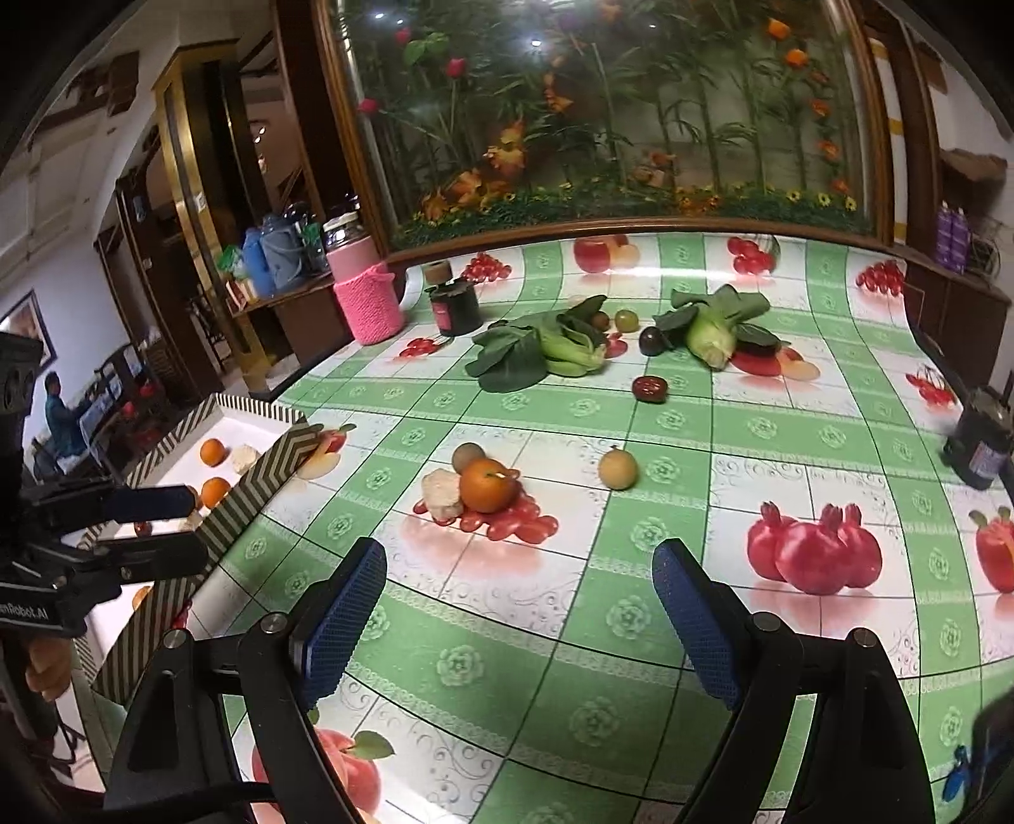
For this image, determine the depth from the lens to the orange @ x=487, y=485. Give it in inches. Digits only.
8.5
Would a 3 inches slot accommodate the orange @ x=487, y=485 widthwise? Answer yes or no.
Yes.
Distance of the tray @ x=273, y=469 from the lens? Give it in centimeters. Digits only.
28.4
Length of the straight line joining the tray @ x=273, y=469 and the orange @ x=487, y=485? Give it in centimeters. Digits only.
20.3
